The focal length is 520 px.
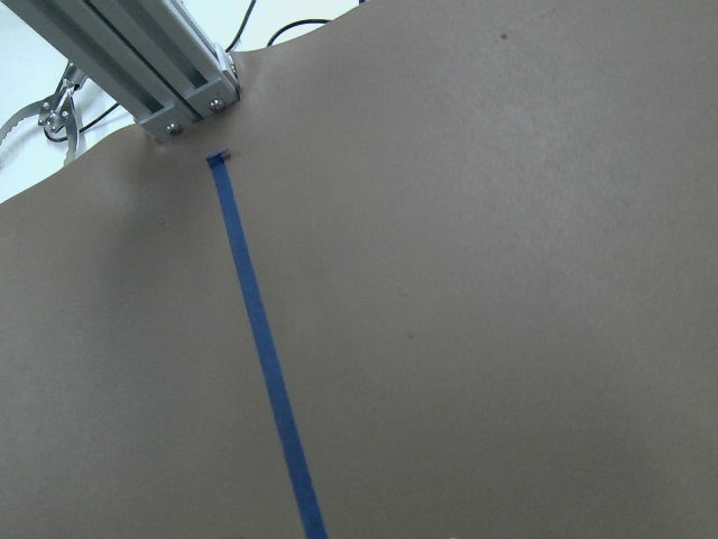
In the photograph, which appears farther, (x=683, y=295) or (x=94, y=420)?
(x=94, y=420)

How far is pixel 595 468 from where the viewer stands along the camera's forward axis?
210mm

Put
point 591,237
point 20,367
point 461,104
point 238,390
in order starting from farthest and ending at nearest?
point 20,367
point 461,104
point 238,390
point 591,237

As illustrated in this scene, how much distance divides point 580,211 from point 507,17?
130 millimetres

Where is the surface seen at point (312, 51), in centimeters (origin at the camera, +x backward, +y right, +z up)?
(-33.4, -3.1, 14.0)

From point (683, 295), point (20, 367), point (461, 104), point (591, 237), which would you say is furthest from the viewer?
point (20, 367)

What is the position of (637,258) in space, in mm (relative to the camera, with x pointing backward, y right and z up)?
(-234, 125, 4)

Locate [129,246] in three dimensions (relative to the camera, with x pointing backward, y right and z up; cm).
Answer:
(-32.3, -14.4, 1.3)

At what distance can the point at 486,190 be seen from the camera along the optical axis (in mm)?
267

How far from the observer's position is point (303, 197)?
297 millimetres

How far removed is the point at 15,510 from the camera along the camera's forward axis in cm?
28.0

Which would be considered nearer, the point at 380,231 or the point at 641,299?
the point at 641,299

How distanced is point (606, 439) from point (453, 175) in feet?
0.473

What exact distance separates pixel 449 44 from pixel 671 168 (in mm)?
141

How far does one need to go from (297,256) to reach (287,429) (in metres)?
0.091

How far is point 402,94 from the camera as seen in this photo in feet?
0.993

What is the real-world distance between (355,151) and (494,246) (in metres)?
0.099

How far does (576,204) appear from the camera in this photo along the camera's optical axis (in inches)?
9.86

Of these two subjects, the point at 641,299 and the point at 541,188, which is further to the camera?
the point at 541,188

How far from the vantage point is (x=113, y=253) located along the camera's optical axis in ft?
1.065

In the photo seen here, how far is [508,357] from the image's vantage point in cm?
23.5

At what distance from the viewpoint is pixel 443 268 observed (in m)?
0.259

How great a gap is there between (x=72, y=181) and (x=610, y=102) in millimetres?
340
